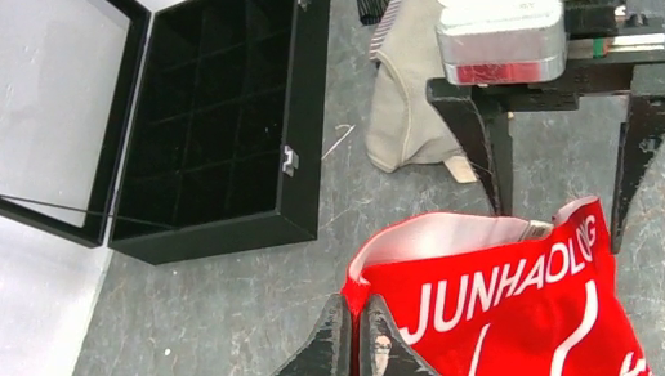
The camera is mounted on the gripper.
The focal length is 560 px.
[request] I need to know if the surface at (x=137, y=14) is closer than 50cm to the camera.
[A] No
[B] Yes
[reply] [A] No
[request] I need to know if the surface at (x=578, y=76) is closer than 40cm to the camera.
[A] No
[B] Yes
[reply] [B] Yes
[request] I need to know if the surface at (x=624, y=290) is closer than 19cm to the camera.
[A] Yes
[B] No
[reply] [B] No
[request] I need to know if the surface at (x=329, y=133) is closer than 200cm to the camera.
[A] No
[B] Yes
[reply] [B] Yes
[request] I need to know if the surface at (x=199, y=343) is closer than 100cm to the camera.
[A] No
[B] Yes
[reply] [B] Yes
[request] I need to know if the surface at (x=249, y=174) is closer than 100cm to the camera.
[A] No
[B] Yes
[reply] [B] Yes
